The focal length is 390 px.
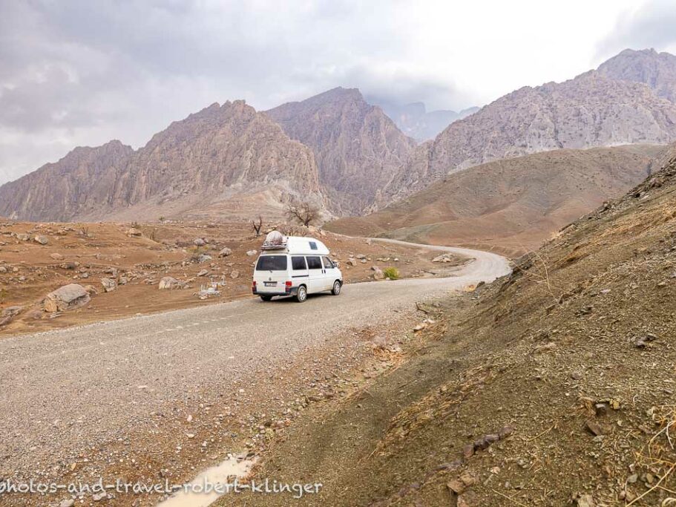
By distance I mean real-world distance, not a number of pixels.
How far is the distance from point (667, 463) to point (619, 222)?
8.86m

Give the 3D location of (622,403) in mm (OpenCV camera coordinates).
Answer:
(2090, 1100, 2841)

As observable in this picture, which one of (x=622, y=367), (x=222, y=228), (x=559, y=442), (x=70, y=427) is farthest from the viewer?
(x=222, y=228)

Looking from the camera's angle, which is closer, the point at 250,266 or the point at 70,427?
the point at 70,427

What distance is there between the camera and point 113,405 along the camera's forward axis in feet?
19.5

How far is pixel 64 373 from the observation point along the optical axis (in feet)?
23.6

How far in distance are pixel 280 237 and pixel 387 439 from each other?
11.8m

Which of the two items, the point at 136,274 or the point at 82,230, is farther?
the point at 82,230

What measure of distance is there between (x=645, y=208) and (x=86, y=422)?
478 inches

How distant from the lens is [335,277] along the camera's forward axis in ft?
56.3

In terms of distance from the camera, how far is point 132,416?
5686 millimetres

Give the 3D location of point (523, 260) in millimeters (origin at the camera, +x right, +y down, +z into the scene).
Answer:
(7045, 260, 14719)

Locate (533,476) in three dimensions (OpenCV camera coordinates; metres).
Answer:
(1.33, 1.51, 2.62)

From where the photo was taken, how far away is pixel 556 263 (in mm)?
9237

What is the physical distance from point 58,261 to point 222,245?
12.2m

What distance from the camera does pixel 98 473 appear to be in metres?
4.58

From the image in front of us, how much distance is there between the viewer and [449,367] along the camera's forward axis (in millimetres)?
5490

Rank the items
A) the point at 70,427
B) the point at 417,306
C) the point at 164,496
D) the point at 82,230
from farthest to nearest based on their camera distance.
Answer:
the point at 82,230
the point at 417,306
the point at 70,427
the point at 164,496

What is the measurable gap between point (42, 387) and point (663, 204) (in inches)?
506

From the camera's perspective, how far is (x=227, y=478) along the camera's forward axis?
4.77m

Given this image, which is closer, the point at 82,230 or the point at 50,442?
the point at 50,442

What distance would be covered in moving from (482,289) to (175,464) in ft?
44.0

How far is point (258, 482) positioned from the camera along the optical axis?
4511mm
